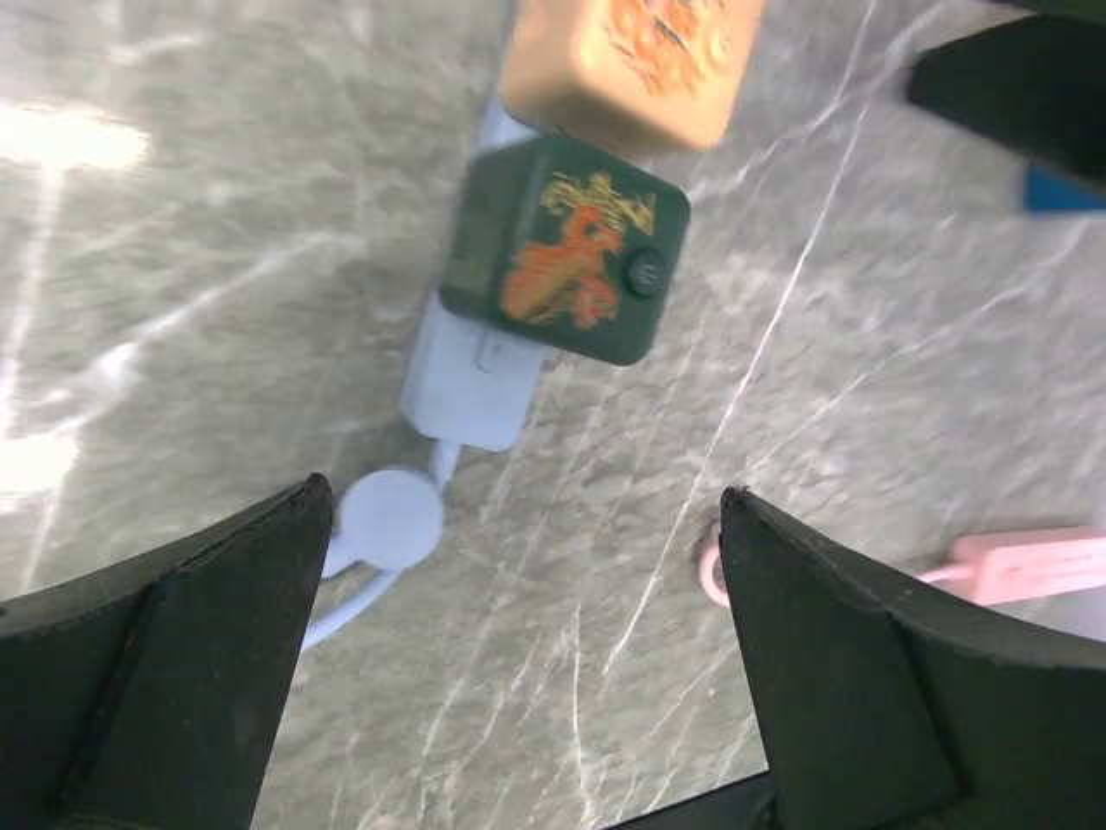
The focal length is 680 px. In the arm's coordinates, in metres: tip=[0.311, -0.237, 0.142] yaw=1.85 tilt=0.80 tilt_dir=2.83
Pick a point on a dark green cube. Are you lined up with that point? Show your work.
Dark green cube: pixel (571, 234)
Where the gripper would land if lowered vertically: (369, 393)
Offset right in the picture ~ 0.036 m
Offset up in the picture ~ 0.058 m
Picture right, in the arm's axes = (cos(yaw), sin(yaw)) = (cos(1.85), sin(1.85)) = (-0.276, 0.961)
Picture up, in the arm's axes = (-sin(yaw), cos(yaw)) = (-0.961, -0.276)
Move = offset right * picture right + offset up * picture up = 0.036 * (-0.276, 0.961) + 0.058 * (-0.961, -0.276) = (-0.066, 0.019) m
Target = tip + move = (0.311, -0.237) + (-0.066, 0.019) = (0.245, -0.218) m
Distance to move = sqrt((-0.066)**2 + 0.019**2) = 0.069 m
Lined up (within 0.02 m)? 0.069 >= 0.02, so no
